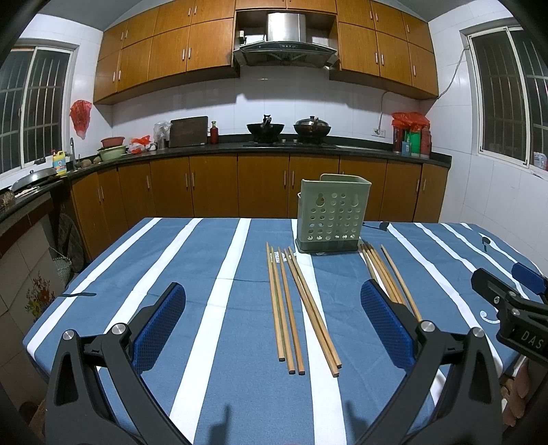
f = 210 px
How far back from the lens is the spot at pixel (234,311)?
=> 26.7 cm.
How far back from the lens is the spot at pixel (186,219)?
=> 54.7 cm.
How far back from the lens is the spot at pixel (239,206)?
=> 165.0 cm.
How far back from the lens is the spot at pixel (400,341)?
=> 6.7 cm.
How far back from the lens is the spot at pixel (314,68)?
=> 169.6 cm.
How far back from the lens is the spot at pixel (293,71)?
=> 171.6 cm.
